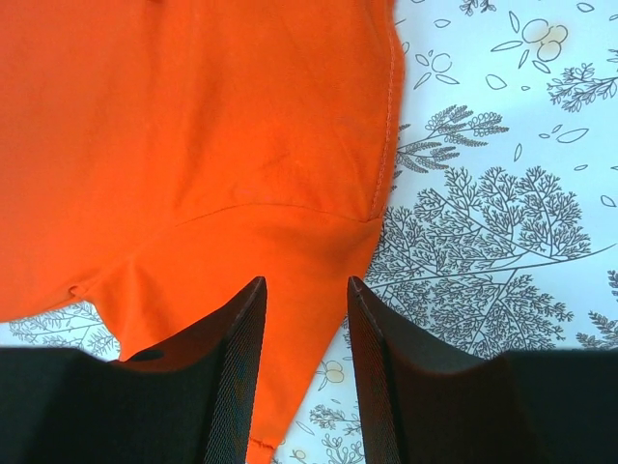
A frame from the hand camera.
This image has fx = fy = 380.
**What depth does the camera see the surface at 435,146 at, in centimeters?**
17.4 cm

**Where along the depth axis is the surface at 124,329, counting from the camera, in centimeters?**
25.9 cm

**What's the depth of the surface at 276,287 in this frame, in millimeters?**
216 mm

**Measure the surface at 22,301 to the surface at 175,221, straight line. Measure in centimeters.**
16.7 cm

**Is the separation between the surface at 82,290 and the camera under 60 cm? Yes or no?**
Yes

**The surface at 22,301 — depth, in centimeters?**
29.1 cm

